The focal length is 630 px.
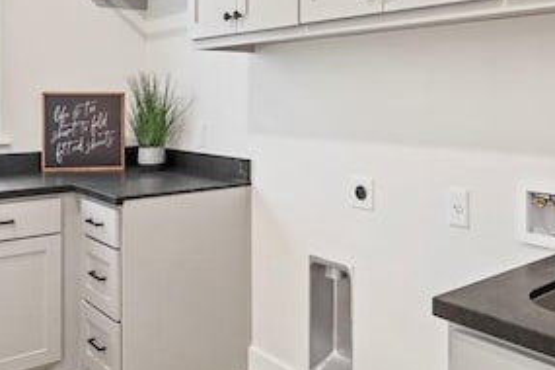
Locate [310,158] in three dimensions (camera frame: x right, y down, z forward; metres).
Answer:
(0.14, -0.11, 2.48)

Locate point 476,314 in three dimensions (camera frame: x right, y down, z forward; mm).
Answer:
(374, 239, 1183)

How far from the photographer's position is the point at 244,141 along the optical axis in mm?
2829

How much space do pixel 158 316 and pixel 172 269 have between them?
7.4 inches

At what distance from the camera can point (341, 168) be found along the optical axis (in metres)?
2.34

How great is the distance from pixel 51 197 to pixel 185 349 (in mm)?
860

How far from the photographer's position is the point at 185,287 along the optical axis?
2696mm

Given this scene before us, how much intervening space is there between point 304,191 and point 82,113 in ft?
4.50

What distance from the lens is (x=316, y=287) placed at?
2.56 m

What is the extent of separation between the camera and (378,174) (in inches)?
85.9

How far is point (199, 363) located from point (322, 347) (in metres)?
0.55

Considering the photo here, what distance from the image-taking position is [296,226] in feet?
8.54

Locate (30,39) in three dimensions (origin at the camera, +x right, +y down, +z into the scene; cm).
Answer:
(-124, -74, 319)

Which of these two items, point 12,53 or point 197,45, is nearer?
point 197,45

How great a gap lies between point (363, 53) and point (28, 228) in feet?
5.20

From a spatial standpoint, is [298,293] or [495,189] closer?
[495,189]

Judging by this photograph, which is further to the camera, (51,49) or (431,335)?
(51,49)

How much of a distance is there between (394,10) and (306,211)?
42.3 inches

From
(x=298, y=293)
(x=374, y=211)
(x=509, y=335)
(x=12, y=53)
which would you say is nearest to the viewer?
(x=509, y=335)

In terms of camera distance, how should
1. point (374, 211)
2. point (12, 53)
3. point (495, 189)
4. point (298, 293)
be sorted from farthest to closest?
point (12, 53), point (298, 293), point (374, 211), point (495, 189)

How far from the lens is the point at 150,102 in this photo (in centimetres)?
322

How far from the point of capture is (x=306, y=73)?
2439 mm

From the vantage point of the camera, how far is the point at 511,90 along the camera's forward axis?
173 centimetres
